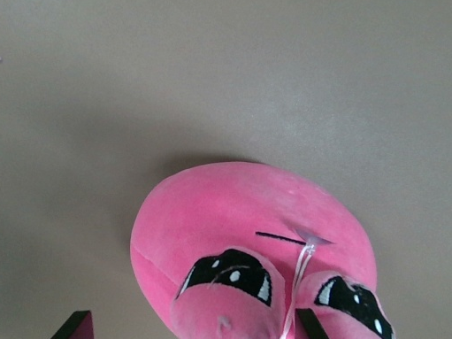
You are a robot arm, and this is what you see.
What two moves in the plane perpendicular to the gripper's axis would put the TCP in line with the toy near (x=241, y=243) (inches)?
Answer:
right 1.0 inches and up 1.1 inches
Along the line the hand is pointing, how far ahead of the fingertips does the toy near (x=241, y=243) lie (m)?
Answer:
0.031 metres
